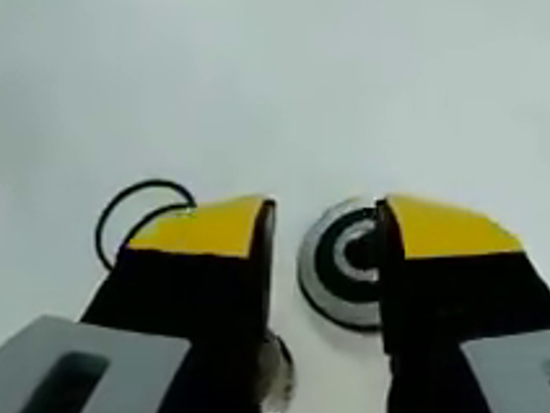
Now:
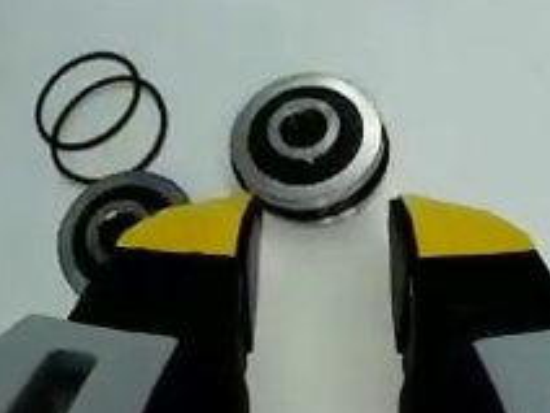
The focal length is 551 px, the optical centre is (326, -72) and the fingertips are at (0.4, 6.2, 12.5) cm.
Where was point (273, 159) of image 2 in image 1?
[333, 277]
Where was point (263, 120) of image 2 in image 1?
[326, 242]
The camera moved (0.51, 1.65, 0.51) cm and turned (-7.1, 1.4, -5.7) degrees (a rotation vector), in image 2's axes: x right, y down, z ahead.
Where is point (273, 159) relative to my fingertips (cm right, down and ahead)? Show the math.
In image 1: (333, 277)
Lens distortion: too large to triangulate
Depth ≈ 13.4 cm
Right of the camera ≈ -1.4 cm
Down from the camera ≈ 6.0 cm
Offset = (right, down, depth) − fingertips = (-1.4, 6.0, 13.4) − (0.4, 6.2, 12.5) = (-1.8, -0.2, 0.9) cm
Between the fingers? maybe
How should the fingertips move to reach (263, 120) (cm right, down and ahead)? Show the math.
In image 1: (326, 242)
Lens distortion: too large to triangulate
Depth ≈ 14.5 cm
Right of the camera ≈ -1.7 cm
Down from the camera ≈ 5.3 cm
Offset = (right, down, depth) − fingertips = (-1.7, 5.3, 14.5) − (0.4, 6.2, 12.5) = (-2.1, -0.9, 2.0) cm
Between the fingers? no
